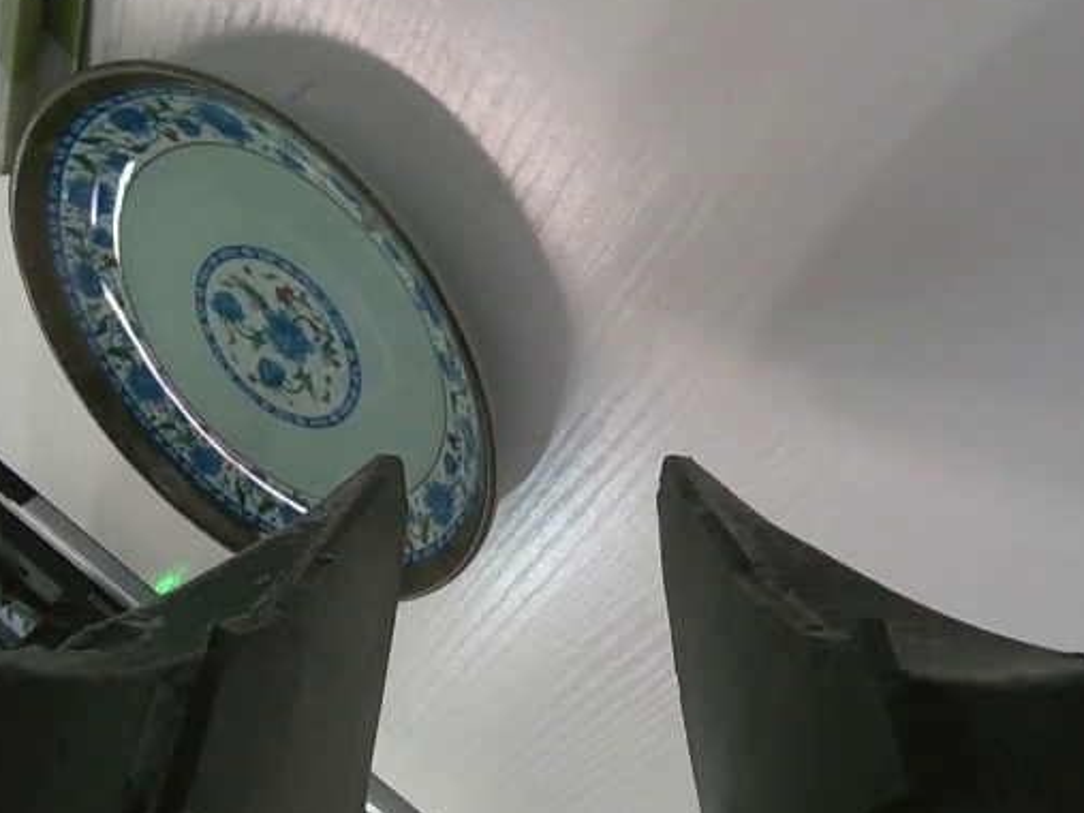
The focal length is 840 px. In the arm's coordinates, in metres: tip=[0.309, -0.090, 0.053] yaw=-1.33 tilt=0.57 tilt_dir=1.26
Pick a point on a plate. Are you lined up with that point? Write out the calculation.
Plate: pixel (244, 319)
Going straight down, the gripper lands at: (616, 367)
Error right in the image ≈ -0.102 m
Error up in the image ≈ -0.014 m (measured in the arm's xy plane; from this camera angle, the point appears above the landing spot)
Image right, in the arm's axes = (cos(yaw), sin(yaw)) = (cos(-1.33), sin(-1.33)) = (0.238, -0.971)
Image up, in the arm's axes = (-sin(yaw), cos(yaw)) = (0.971, 0.238)
Move = error right * image right + error up * image up = -0.102 * (0.238, -0.971) + (-0.014) * (0.971, 0.238) = (-0.038, 0.096) m
Goal = tip + move = (0.309, -0.090) + (-0.038, 0.096) = (0.271, 0.006) m
Length of the move = sqrt((-0.038)^2 + 0.096^2) = 0.103 m
Lined up (within 0.02 m)? 0.103 >= 0.02, so no
